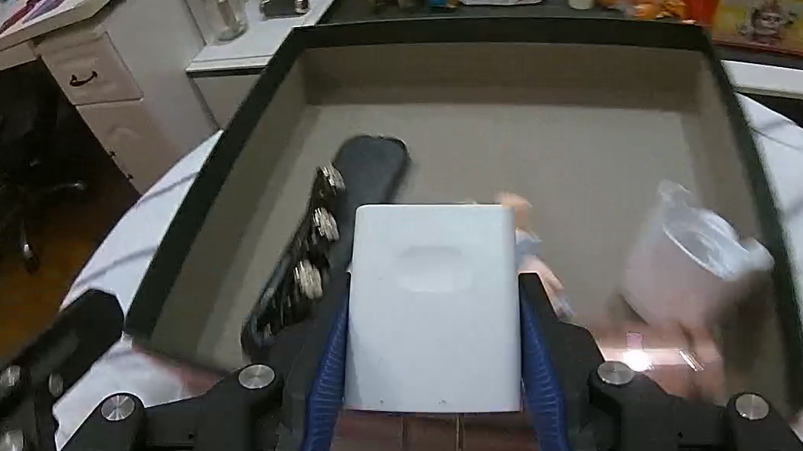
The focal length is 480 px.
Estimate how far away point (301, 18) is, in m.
1.048
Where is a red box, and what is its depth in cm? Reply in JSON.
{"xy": [757, 10], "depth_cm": 73.9}
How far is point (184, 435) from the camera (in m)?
0.065
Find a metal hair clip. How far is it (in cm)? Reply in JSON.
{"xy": [317, 242], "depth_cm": 22.5}
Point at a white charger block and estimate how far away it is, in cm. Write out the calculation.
Location: (432, 302)
Endpoints: (349, 309), (519, 309)
Size in the image = 519 - 349 = 170 px
Actual size: about 3.8 cm
Depth = focal length * actual size / size in the image = 480 * 3.8 / 170 = 10.7 cm
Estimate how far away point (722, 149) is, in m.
0.228
